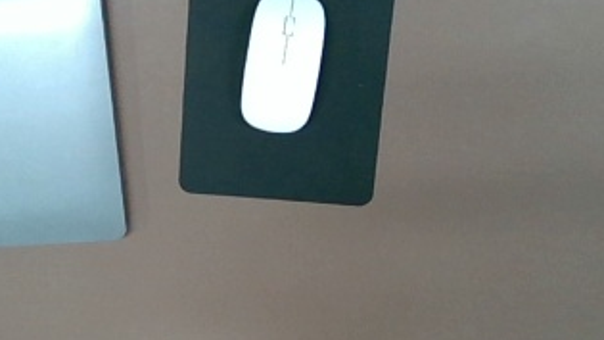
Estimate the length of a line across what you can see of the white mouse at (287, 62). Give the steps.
Actual span ≈ 5.6 cm
Edge pixels: (248, 56), (318, 67)
Span in the image = √((318 − 248)² + (67 − 56)²) = 71 px
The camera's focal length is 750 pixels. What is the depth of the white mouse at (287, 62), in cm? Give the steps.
Depth = focal length × actual span ÷ span in the image = 750 × 5.6 ÷ 71 = 59.2 cm
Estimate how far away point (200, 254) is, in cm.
64.7
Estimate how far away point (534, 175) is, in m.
0.62
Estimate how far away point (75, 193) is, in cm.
62.8
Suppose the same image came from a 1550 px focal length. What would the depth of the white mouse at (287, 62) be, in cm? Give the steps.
Depth = focal length × actual span ÷ span in the image = 1550 × 5.6 ÷ 71 = 122.3 cm
